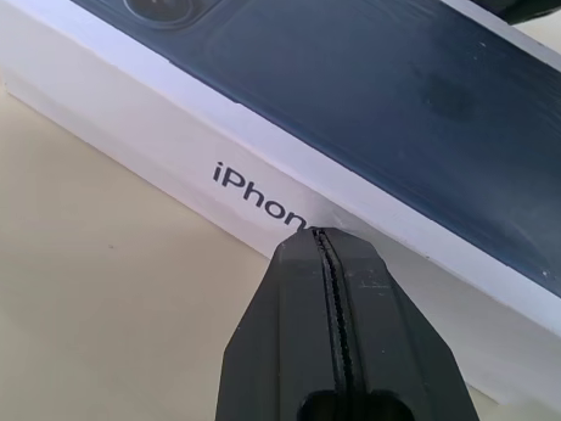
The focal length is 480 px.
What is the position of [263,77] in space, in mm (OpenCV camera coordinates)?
(-4, -28, 100)

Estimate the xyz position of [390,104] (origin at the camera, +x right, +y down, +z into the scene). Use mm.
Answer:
(24, -24, 107)

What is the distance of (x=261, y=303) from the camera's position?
0.238ft

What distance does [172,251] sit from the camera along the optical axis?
123 millimetres

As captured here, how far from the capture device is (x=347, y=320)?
0.068 m

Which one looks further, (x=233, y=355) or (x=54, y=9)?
(x=54, y=9)

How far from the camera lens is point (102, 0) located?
0.101 meters

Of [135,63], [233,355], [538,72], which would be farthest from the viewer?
[538,72]

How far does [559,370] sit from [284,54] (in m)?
0.087

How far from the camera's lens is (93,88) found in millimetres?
102

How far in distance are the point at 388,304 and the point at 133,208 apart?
8.0 centimetres

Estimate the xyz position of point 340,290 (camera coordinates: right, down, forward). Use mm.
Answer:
(9, 12, 72)

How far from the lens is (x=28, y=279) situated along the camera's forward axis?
0.362 ft

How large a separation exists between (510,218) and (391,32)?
0.056 metres

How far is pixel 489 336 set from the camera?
99 mm

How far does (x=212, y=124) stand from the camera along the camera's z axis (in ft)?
0.301

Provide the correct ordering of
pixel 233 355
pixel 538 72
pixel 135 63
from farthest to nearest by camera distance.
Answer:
pixel 538 72 > pixel 135 63 > pixel 233 355

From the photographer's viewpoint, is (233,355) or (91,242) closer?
(233,355)

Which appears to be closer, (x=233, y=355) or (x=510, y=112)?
(x=233, y=355)

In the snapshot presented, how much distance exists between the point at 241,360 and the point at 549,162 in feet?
0.294

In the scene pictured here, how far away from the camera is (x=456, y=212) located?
0.314 feet
